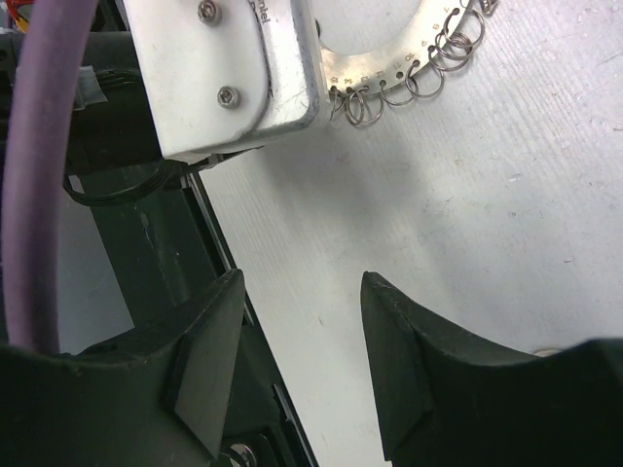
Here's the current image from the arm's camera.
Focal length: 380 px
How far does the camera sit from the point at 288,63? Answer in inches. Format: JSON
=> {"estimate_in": 3.6}
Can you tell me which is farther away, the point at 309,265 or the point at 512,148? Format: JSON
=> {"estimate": "point at 309,265"}
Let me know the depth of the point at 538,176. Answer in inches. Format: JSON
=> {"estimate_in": 8.4}
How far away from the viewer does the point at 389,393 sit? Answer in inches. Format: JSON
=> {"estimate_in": 3.9}
